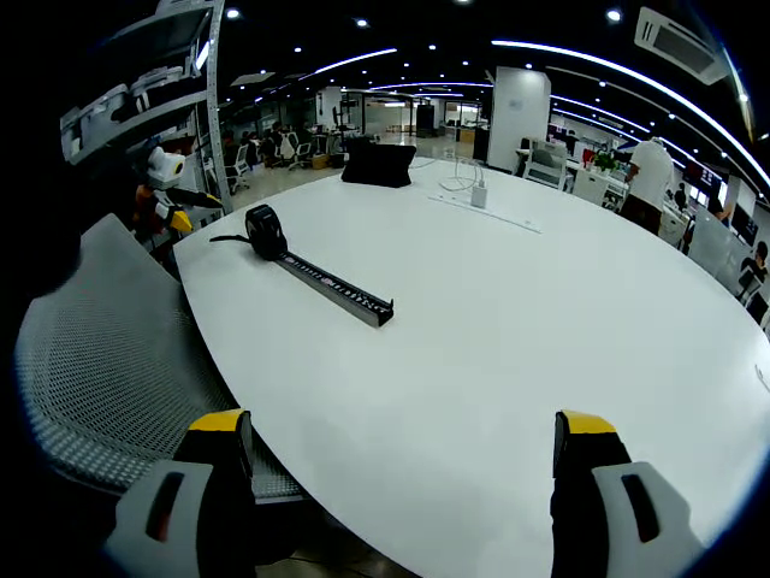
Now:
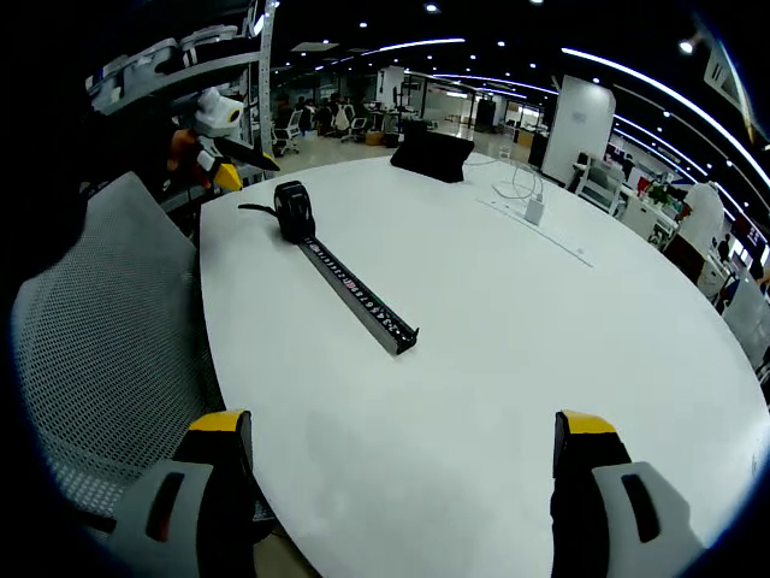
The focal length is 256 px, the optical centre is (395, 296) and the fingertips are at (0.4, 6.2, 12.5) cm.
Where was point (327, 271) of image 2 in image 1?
[305, 275]
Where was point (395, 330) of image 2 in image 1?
[373, 307]
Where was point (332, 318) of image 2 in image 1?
[314, 310]
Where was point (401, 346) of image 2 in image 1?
[381, 318]
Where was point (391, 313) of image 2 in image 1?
[367, 295]
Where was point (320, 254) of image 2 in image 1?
[296, 264]
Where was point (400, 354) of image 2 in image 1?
[382, 326]
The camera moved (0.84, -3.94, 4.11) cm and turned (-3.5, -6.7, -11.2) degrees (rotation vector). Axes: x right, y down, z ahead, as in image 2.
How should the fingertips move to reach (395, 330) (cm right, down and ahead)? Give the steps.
Same point in image 1: (373, 307)
Lens distortion: small
Without the rotation = (373, 307) rotated by (3.5, 6.7, 11.2) degrees = (403, 290)
Disparity in y = 290 - 330 = -40 px
Pixels from centre = 290 - 296 = -6 px
Depth = (focal length × move down - pixels from centre × move ahead) / disparity = (256 × (-3.94) - (-6) × 4.11) / (-40) = (-1008.64 - (-24.66)) / (-40) = -983.98 / (-40) = 24.6 cm
Right of the camera = (x - centre x) × depth / focal length = (395 - 395) × 24.6 / 256 = 0.0 cm
Down from the camera = (y - centre y) × depth / focal length = (330 - 296) × 24.6 / 256 = 3.3 cm
Offset = (right, down, depth) - fingertips = (0.0, 3.3, 24.6) - (0.4, 6.2, 12.5) = (-0.4, -2.9, 12.1) cm
Between the fingers? no
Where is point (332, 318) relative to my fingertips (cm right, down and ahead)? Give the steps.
Same point in image 1: (314, 310)
Lens distortion: small
Without the rotation = (314, 310) rotated by (3.5, 6.7, 11.2) degrees = (346, 282)
Disparity in y = 282 - 318 = -36 px
Pixels from centre = 282 - 296 = -14 px
Depth = (focal length × move down - pixels from centre × move ahead) / disparity = (256 × (-3.94) - (-14) × 4.11) / (-36) = (-1008.64 - (-57.54)) / (-36) = -951.1 / (-36) = 26.4 cm
Right of the camera ≈ -6.7 cm
Down from the camera ≈ 2.3 cm
Offset = (right, down, depth) - fingertips = (-6.7, 2.3, 26.4) - (0.4, 6.2, 12.5) = (-7.1, -3.9, 13.9) cm
Between the fingers? no
